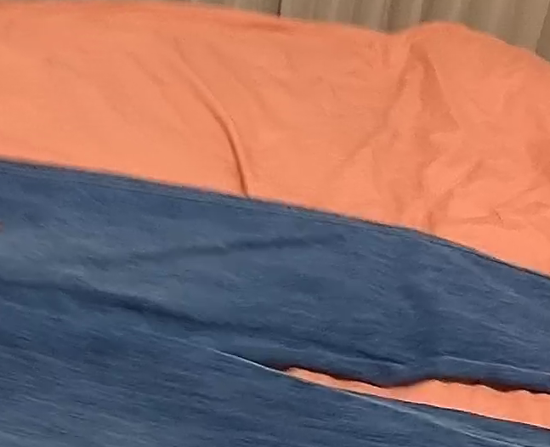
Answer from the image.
i need the depth for pixel (538, 352)
Report lengths in centimeters. Answer in a sentence.
The camera sees pixel (538, 352) at a depth of 52.1 centimeters.
Can you tell how far pixel (138, 68) is from the camera in centimeters? Answer in a sentence.
Along the camera's viewing axis, pixel (138, 68) is 87.4 centimeters out.
How far away from the viewer does pixel (283, 199) sit in centimeters? Answer in a sentence.
Pixel (283, 199) is at a depth of 65.4 centimeters.
